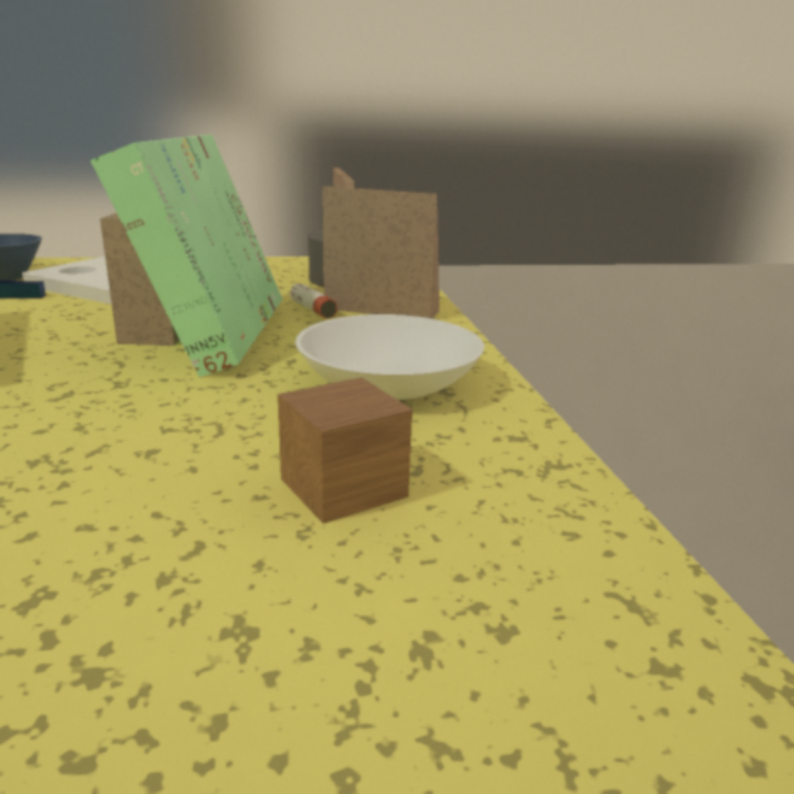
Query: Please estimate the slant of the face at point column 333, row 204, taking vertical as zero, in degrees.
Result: 0
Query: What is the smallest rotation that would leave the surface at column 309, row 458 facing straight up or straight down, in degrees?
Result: 90
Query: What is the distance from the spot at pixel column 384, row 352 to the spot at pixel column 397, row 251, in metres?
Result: 0.13
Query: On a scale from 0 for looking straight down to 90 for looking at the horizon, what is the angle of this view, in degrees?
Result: 67
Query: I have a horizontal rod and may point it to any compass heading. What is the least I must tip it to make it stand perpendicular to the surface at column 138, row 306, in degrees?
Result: 0
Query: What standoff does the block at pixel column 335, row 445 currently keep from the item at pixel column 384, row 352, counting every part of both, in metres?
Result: 0.05
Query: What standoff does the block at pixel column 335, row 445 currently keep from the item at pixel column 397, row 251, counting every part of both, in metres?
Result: 0.27
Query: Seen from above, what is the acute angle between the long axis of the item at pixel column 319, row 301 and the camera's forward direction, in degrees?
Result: 33
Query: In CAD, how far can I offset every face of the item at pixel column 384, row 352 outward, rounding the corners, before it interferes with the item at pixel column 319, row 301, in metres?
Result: 0.10
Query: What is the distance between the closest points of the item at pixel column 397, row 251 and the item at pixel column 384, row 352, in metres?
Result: 0.09
